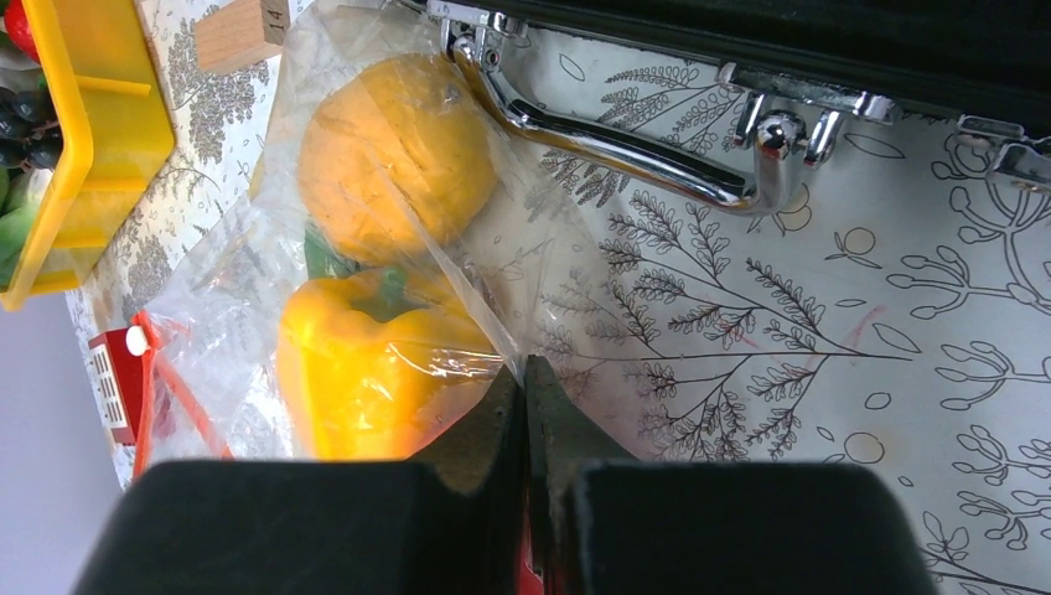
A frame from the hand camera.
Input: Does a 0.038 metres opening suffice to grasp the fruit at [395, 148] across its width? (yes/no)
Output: no
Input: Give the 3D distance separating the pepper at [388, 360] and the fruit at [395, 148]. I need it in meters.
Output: 0.07 metres
